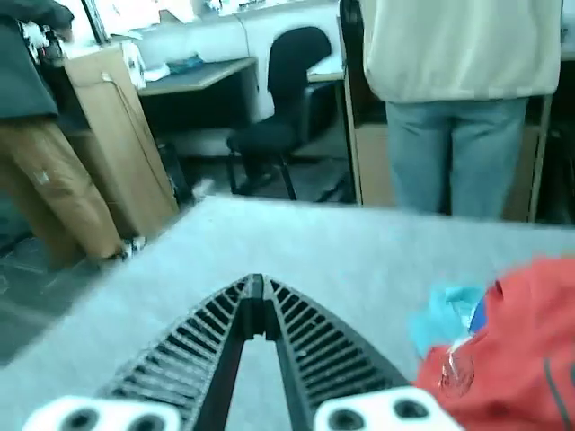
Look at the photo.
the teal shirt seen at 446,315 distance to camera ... 0.42 metres
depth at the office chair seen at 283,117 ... 2.04 metres
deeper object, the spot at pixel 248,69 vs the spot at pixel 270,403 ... The spot at pixel 248,69
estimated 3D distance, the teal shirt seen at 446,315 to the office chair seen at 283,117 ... 1.72 metres
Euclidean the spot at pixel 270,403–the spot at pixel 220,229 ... 0.31 metres
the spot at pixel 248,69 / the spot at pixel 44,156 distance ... 1.23 metres
